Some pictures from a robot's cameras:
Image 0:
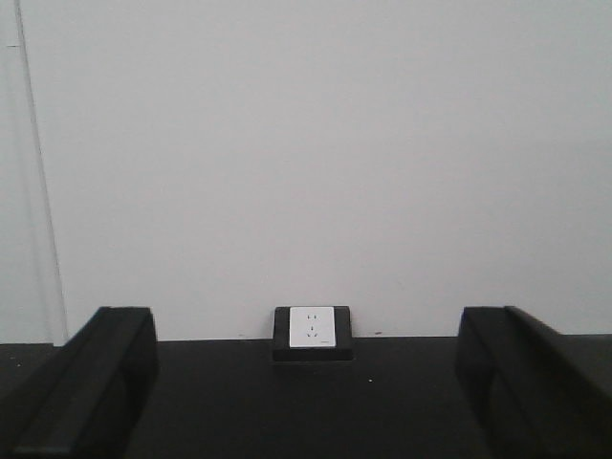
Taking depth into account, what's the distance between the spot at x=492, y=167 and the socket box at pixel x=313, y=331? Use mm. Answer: 446 millimeters.
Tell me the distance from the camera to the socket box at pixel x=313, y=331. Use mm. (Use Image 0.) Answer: 876 millimeters.
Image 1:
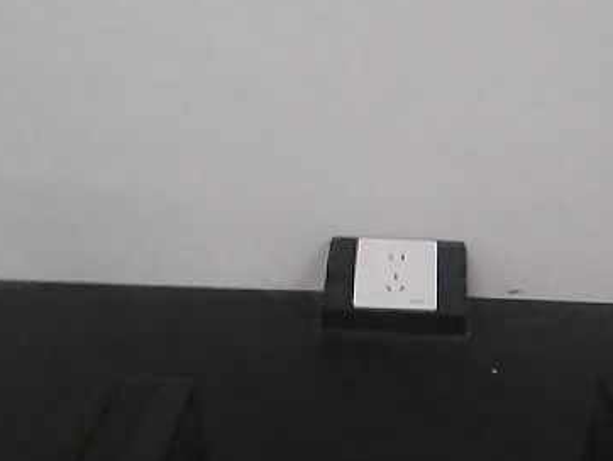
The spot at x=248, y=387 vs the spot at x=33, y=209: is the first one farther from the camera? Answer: No.
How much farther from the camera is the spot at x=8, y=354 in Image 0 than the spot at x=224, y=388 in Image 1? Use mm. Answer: 163 millimeters.
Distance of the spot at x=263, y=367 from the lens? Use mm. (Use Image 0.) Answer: 843 millimeters.
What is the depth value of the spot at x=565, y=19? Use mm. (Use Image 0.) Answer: 809 millimeters.
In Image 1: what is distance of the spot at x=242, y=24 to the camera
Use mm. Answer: 833 millimeters.
